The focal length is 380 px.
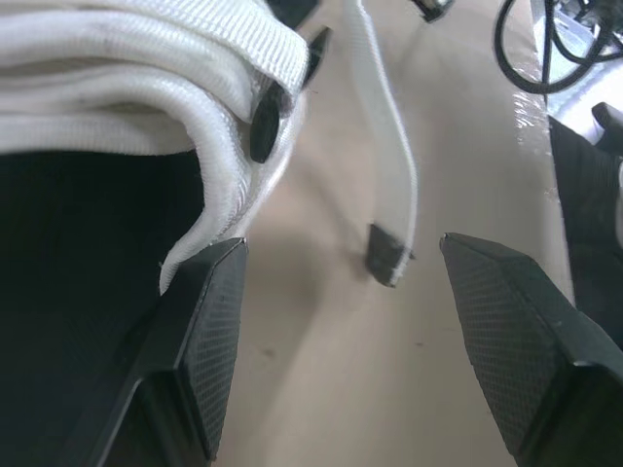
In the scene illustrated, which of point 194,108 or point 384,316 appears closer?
point 194,108

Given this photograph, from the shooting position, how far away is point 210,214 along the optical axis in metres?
0.088

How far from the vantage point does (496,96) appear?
0.946 feet

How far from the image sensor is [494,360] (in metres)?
0.075

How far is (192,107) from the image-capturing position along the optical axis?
0.260 feet

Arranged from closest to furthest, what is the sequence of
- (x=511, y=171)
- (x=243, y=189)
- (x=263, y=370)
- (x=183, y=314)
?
(x=183, y=314)
(x=243, y=189)
(x=263, y=370)
(x=511, y=171)

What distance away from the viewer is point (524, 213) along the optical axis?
0.227m

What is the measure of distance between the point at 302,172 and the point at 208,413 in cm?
13.4

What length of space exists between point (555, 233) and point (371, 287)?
135mm

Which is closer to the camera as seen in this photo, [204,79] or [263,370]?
[204,79]

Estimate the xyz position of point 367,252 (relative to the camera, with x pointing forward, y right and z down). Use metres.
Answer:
(0.169, 0.023, 0.009)

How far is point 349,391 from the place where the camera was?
13.4 cm

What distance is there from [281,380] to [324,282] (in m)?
0.043

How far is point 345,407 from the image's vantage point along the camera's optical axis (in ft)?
0.426

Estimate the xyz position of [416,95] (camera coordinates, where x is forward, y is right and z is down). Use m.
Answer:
(0.254, 0.067, -0.090)

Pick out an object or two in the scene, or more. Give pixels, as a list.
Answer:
- loose strap (391,195)

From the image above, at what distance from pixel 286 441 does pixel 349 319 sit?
1.97 inches

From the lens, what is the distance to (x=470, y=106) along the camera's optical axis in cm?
27.1
